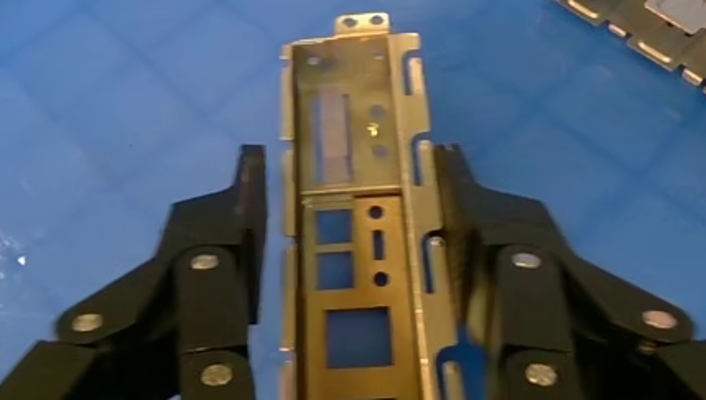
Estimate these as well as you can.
Seen from the camera, the spot at (201, 351) lies at a depth of 99mm.
distance from the spot at (17, 28) to the spot at (353, 315) is roughly 142mm
The camera's distance to the spot at (325, 325) comes out to 154mm.
Measured from the camera, the spot at (86, 387) is 94mm away.
From the spot at (325, 325) to the spot at (175, 288) it is 45mm.
